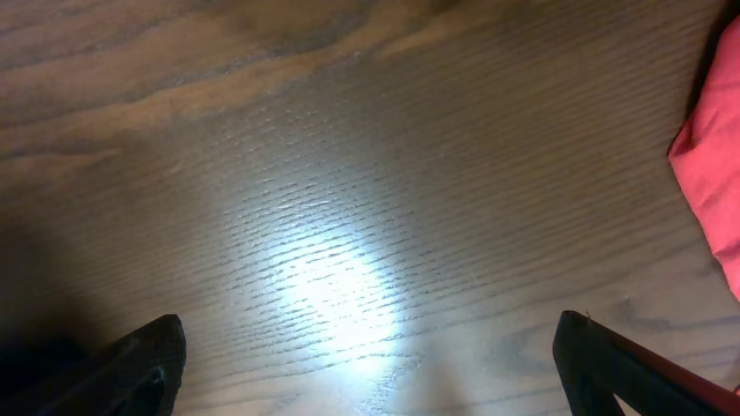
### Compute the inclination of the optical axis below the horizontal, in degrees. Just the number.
70

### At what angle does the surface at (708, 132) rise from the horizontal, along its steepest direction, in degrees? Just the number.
5

